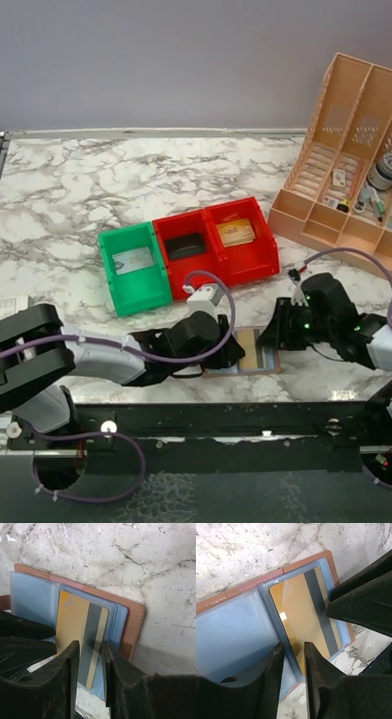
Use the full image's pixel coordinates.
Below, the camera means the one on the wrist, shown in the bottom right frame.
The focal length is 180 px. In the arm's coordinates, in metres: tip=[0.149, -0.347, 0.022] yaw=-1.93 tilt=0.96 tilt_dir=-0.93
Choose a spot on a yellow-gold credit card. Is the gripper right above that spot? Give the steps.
Yellow-gold credit card: at (304, 613)
Spot straight below the gripper: (289, 644)
Gap right in the image ~ 0.016 m
Gap up in the image ~ 0.025 m
Image right, in the arm's axes = (cos(yaw), sin(yaw)) = (cos(-1.93), sin(-1.93)) = (-0.352, -0.936)
Image up, in the arm's axes = (-sin(yaw), cos(yaw)) = (0.936, -0.352)
Move = gap right * image right + gap up * image up = 0.016 * (-0.352, -0.936) + 0.025 * (0.936, -0.352) = (0.018, -0.024) m
Target = tip + move = (0.149, -0.347) + (0.018, -0.024) = (0.167, -0.371) m
Distance to move = sqrt(0.018**2 + (-0.024)**2) = 0.030 m
Lined up (within 0.02 m)? 0.030 >= 0.02, so no
